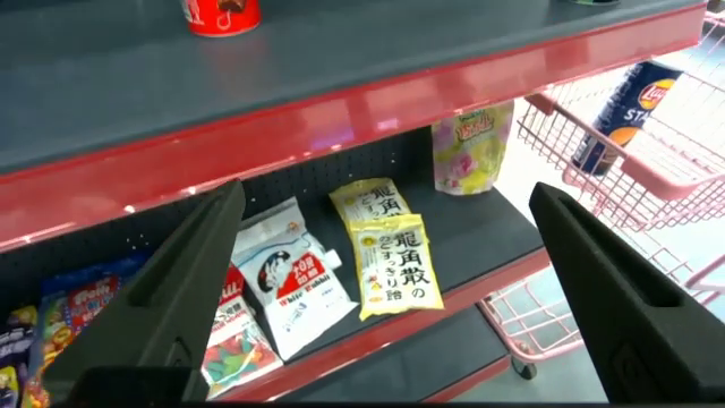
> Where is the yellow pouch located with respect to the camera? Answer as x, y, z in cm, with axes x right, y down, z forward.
(5.7, 9.9, 60.3)
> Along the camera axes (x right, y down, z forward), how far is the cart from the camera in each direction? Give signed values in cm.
(40.0, -2.8, 49.8)
